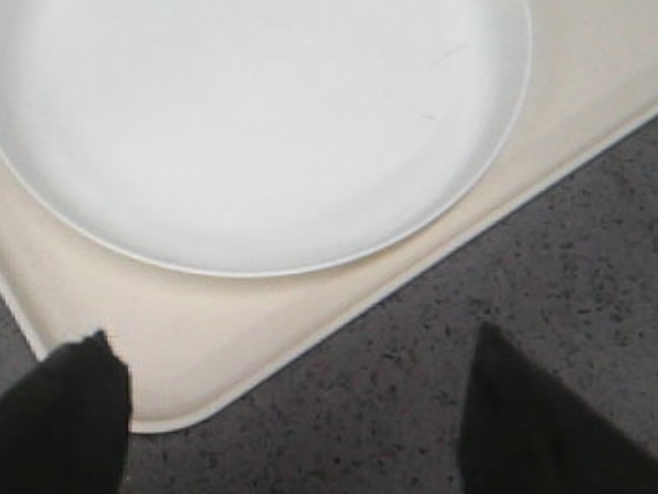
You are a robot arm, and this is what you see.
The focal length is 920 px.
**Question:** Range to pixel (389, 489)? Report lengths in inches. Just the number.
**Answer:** 10.3

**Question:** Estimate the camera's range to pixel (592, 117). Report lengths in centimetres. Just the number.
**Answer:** 31.1

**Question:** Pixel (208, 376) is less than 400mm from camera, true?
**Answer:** Yes

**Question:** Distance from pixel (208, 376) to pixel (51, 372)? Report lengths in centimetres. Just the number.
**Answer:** 17.0

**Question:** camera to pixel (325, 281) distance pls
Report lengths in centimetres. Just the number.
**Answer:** 28.5

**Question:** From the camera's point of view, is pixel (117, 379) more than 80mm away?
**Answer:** Yes

